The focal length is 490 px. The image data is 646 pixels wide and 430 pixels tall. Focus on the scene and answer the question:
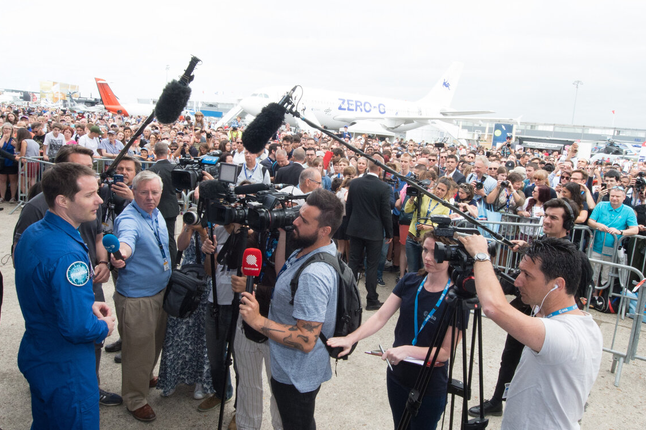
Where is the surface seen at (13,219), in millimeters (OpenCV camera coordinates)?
(-5917, 63, 9427)

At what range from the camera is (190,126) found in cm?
2159

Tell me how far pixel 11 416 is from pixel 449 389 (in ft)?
10.4

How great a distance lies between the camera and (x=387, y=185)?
19.3 ft

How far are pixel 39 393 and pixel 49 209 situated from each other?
883 millimetres

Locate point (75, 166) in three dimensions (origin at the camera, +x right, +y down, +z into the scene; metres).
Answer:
(-1.23, -0.25, 2.44)

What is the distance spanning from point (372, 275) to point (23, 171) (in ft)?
27.3

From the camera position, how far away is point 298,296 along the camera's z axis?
2479mm

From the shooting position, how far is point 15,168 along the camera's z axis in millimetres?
10391

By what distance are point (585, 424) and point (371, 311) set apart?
271 centimetres

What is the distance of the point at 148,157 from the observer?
12316mm

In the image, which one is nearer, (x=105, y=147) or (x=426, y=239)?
(x=426, y=239)

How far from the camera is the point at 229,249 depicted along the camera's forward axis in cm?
292

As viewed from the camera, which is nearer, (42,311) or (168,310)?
(42,311)

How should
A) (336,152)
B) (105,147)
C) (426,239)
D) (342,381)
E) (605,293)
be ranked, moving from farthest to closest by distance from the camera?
(105,147) > (336,152) > (605,293) > (342,381) > (426,239)

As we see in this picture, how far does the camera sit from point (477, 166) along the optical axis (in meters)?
9.10

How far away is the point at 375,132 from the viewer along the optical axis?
31727 mm

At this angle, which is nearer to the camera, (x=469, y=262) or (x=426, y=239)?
(x=469, y=262)

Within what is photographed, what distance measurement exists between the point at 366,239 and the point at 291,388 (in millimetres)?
3514

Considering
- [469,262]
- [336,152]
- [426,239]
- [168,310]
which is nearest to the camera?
[469,262]

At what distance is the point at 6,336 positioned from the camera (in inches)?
190

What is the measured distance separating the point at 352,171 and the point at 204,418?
16.5 feet

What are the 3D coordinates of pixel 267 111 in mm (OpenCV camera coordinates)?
(-320, -609, 2820)
